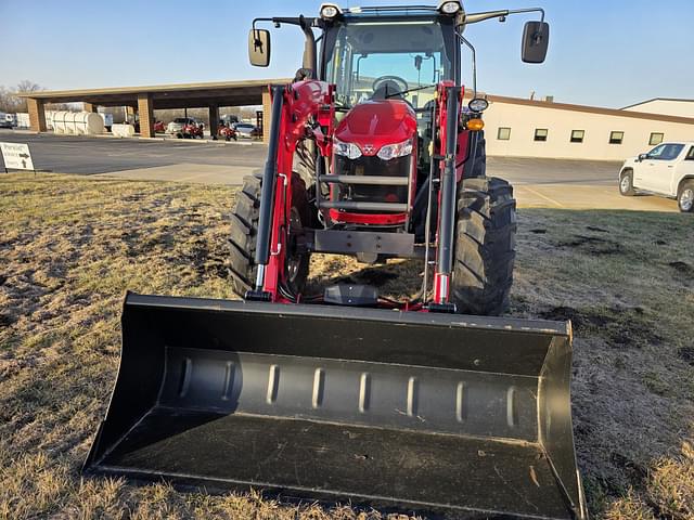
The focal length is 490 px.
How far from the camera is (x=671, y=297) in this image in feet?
16.0

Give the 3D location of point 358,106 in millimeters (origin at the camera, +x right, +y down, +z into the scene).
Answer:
(82, -1109, 3523)

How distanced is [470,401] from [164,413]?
5.12 ft

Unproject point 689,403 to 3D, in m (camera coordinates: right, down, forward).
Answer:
(2.08, 0.87, 2.96)

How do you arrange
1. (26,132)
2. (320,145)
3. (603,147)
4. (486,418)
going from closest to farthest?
(486,418)
(320,145)
(603,147)
(26,132)

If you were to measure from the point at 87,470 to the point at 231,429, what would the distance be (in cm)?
64

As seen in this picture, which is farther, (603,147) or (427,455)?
(603,147)

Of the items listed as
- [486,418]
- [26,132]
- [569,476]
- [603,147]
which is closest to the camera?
[569,476]

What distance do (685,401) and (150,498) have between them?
3.06 m

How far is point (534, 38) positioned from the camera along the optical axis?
3.90 metres

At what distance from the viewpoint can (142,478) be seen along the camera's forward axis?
7.00 feet

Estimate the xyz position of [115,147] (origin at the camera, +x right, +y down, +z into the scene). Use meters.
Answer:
(-12.44, -6.03, 26.19)

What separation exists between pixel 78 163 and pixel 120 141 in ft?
59.2

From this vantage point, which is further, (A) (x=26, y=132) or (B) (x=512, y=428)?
(A) (x=26, y=132)

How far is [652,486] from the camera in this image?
88.7 inches

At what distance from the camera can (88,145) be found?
2772cm

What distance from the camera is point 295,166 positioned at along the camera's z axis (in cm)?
440

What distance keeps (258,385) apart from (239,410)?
157 mm

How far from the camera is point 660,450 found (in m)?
2.53

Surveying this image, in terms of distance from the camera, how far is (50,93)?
41656 mm

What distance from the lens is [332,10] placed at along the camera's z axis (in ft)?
13.6

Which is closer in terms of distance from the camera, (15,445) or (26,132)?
(15,445)

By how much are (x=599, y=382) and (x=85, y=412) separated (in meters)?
3.12
